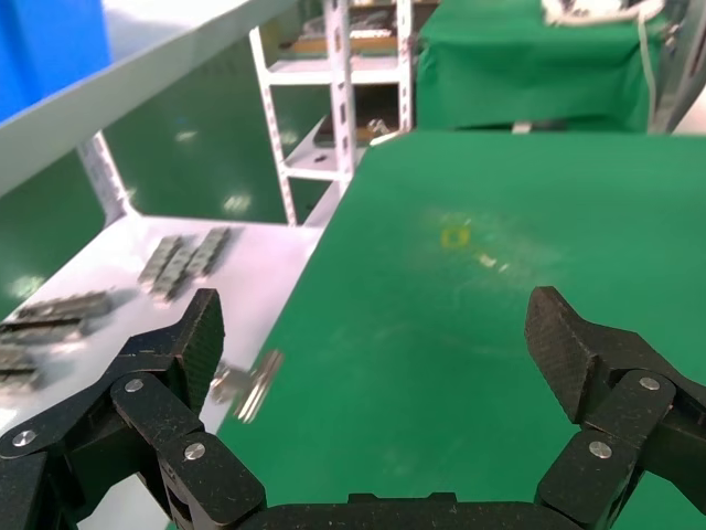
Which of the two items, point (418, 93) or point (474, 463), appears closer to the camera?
point (474, 463)

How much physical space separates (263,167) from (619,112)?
1688mm

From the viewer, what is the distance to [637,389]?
0.10 metres

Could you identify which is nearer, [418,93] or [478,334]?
[478,334]

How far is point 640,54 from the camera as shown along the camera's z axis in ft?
3.62

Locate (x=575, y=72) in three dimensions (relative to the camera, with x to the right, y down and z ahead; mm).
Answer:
(542, -470, 1185)

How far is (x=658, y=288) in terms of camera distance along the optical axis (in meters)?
0.47

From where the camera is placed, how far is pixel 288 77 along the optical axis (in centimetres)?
143.7

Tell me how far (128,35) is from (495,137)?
21.69 inches

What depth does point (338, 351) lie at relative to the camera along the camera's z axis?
441 mm

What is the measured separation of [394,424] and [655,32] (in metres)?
1.15

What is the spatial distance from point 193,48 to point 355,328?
27.6 centimetres

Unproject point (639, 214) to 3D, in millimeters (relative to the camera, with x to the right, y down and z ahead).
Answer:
(332, -58, 564)

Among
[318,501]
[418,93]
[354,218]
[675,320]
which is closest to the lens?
[318,501]

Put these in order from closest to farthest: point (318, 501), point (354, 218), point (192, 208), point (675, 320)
point (318, 501) < point (675, 320) < point (354, 218) < point (192, 208)

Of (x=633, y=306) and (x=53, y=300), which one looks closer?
(x=633, y=306)

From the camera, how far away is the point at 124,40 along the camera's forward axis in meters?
0.34

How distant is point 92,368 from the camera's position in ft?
1.92

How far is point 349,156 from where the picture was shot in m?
0.70

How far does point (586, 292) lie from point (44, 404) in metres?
0.61

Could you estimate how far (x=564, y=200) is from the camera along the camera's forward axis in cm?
59.6

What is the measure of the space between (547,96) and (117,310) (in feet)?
3.66

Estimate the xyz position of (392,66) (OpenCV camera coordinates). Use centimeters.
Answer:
(11.0, -56.2, 137.0)
